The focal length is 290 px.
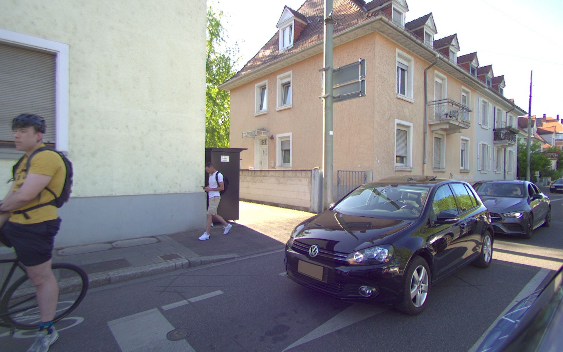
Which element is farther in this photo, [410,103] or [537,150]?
[537,150]

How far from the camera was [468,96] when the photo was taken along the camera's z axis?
19698 millimetres

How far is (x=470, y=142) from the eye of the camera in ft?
64.5

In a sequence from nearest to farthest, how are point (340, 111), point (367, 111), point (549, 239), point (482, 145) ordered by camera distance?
point (549, 239) → point (367, 111) → point (340, 111) → point (482, 145)

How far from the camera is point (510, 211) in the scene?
710 cm

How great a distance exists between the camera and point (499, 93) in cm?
2203

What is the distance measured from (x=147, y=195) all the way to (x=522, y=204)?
886 cm

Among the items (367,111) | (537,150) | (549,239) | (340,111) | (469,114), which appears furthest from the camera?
(537,150)

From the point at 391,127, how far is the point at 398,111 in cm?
100

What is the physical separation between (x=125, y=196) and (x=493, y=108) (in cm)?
2639

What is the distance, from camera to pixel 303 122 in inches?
602

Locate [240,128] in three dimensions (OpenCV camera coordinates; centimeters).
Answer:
(-255, -291, 1996)

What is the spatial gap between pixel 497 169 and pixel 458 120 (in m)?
12.2

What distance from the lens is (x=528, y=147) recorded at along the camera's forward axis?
30.8 m

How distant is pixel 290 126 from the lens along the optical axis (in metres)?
16.1

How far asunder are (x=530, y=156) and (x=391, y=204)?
3588cm

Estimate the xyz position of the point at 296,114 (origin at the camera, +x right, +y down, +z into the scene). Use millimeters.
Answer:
(1016, -3006, 15667)

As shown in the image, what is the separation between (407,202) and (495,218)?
3066 millimetres

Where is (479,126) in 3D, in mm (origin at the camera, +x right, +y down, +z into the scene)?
(14397, -3166, 20749)

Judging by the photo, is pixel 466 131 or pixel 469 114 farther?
pixel 466 131

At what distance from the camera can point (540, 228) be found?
326 inches

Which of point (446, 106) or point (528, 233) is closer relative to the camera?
point (528, 233)

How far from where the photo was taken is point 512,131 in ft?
75.5
